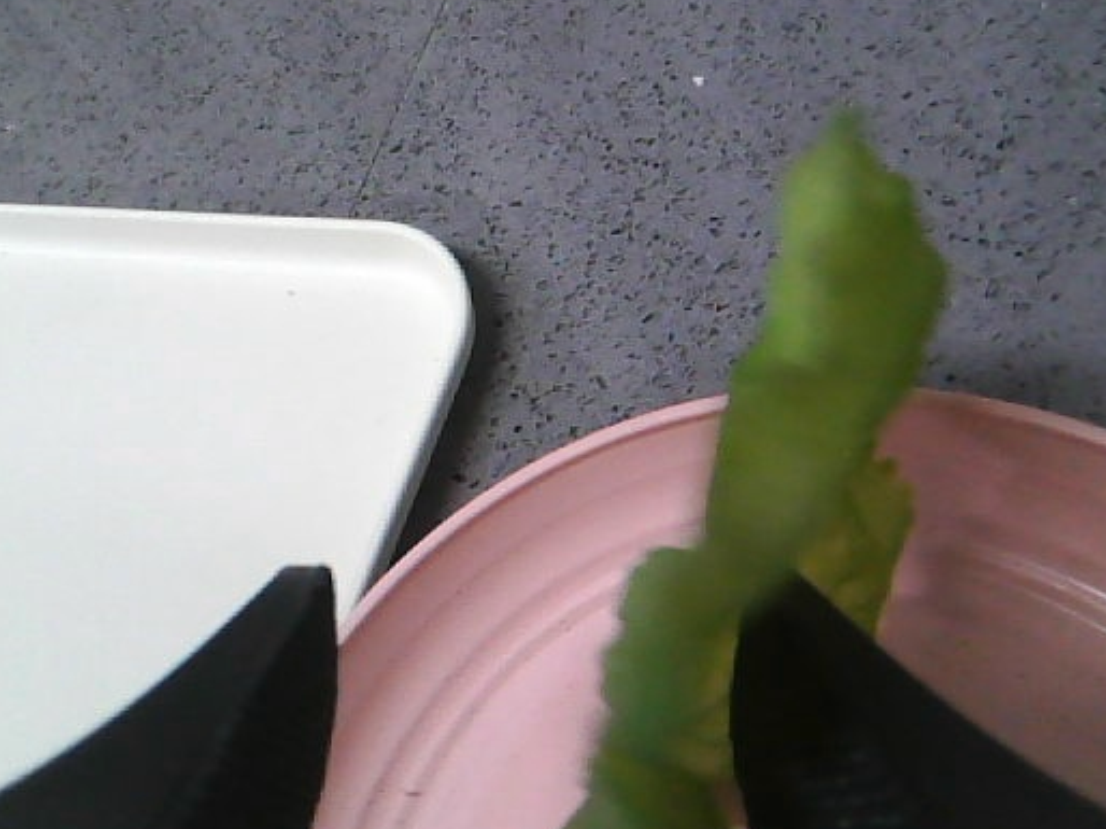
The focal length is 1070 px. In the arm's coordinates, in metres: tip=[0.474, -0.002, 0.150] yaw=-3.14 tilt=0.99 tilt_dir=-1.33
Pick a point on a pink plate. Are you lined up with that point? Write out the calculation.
Pink plate: at (1061, 601)
Spot straight below the gripper: (569, 670)
Gap right in the picture ≈ 0.064 m
Gap up in the picture ≈ 0.024 m
Picture right, in the arm's axes = (cos(yaw), sin(yaw)) = (cos(-3.14), sin(-3.14)) = (-1.000, -0.002)
Picture up, in the arm's axes = (-sin(yaw), cos(yaw)) = (0.002, -1.000)
Move = gap right × picture right + gap up × picture up = 0.064 × (-1.000, -0.002) + 0.024 × (0.002, -1.000) = (-0.064, -0.024) m
Goal = tip + move = (0.474, -0.002) + (-0.064, -0.024) = (0.410, -0.026) m
Distance to move = √((-0.064)² + (-0.024)²) = 0.068 m
Lined up (within 0.02 m)? 0.068 ≥ 0.02, so no
